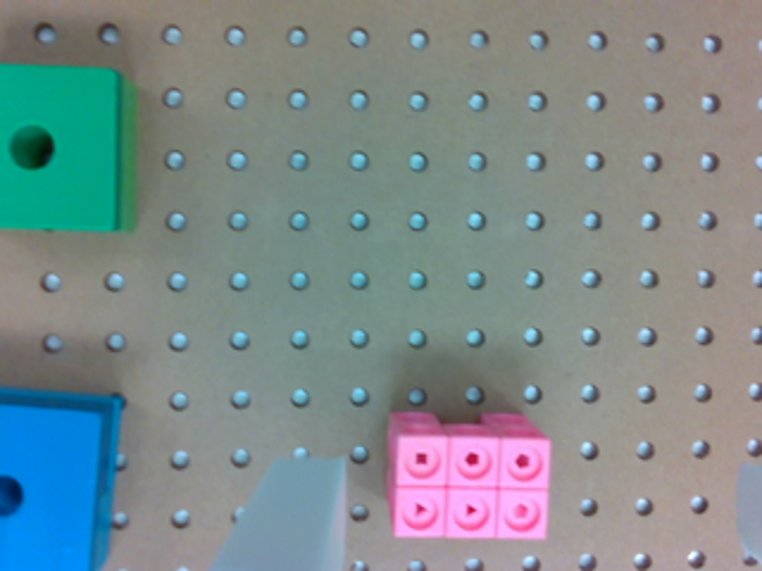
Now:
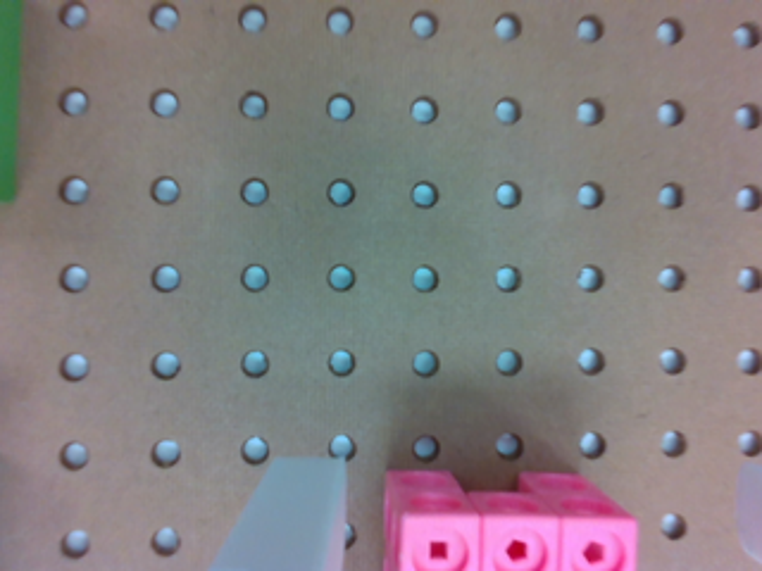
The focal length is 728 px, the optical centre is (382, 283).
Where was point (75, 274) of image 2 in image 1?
[177, 279]
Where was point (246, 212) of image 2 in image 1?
[293, 235]
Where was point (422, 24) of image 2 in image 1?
[417, 100]
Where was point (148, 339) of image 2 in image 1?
[228, 322]
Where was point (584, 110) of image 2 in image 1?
[532, 159]
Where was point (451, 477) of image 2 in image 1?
[433, 415]
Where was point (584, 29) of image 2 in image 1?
[533, 101]
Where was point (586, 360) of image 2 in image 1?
[530, 336]
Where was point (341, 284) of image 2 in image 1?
[359, 284]
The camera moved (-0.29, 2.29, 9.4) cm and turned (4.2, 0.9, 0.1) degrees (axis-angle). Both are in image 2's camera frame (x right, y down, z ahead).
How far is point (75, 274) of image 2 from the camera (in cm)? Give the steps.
Match in image 1: (177, 279)
Lens distortion: small
Without the rotation = (177, 279) rotated by (-4.2, -0.9, -0.1) degrees = (164, 333)
Parallax in x = 164 - 75 = 89 px
Pixels from centre = 164 - 382 = -218 px
Depth = (focal length * move right - pixels from centre * move ahead) / parallax = (728 * (-0.29) - (-218) * 9.4) / 89 = (-211.12 - (-2049.2)) / 89 = 1838.08 / 89 = 20.7 cm
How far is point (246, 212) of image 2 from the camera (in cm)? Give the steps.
Match in image 1: (293, 235)
Lens distortion: small
Without the rotation = (293, 235) rotated by (-4.2, -0.9, -0.1) degrees = (282, 289)
Parallax in y = 289 - 212 = 77 px
Pixels from centre = 289 - 283 = 6 px
Depth = (focal length * move down - pixels from centre * move ahead) / parallax = (728 * 2.29 - 6 * 9.4) / 77 = (1667.12 - 56.4) / 77 = 1610.72 / 77 = 20.9 cm
